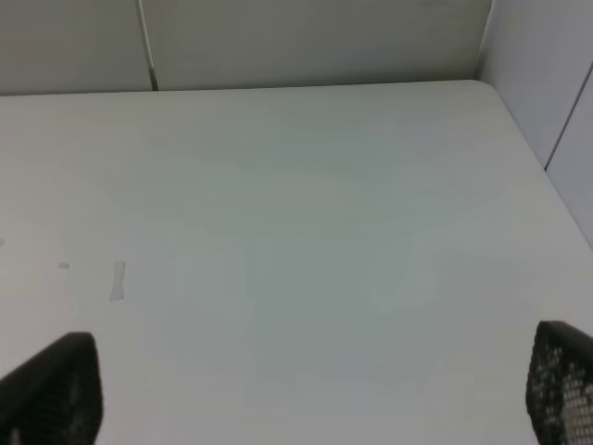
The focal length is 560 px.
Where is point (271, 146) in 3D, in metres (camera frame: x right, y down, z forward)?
(-0.029, -0.083, 0.598)

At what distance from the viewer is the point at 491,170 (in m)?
0.583

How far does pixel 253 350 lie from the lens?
0.424 m

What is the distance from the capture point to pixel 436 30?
0.683m

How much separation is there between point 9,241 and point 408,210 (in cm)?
35.6

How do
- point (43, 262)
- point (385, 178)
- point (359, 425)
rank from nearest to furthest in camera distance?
point (359, 425) → point (43, 262) → point (385, 178)

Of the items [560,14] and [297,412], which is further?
[560,14]

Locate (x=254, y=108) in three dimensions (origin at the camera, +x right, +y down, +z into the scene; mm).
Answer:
(-51, -133, 648)

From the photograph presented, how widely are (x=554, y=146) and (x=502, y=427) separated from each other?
0.304 meters

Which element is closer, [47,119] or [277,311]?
[277,311]

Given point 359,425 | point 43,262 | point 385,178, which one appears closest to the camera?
point 359,425

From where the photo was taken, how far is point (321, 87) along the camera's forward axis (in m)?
0.683

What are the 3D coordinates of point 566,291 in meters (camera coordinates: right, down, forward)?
(0.223, 0.056, 0.475)

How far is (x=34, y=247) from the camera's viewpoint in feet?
1.593

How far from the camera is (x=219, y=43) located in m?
0.663

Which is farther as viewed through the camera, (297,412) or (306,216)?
(306,216)

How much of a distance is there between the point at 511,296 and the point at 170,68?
18.17 inches

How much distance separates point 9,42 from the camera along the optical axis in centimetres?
63.7

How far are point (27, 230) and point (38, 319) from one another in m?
0.101

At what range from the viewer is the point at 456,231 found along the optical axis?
0.519 meters

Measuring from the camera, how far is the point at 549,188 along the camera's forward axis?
56.6cm

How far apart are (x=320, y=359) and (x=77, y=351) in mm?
333

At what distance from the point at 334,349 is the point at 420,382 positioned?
0.066 metres
